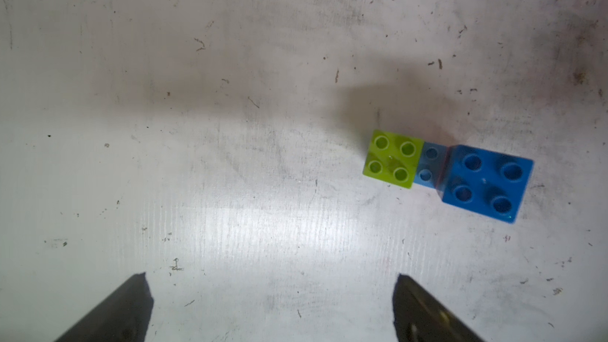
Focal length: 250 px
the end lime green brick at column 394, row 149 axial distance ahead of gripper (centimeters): 9.6
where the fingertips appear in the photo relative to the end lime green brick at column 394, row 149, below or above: below
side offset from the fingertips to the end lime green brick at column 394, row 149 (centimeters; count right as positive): +8.9
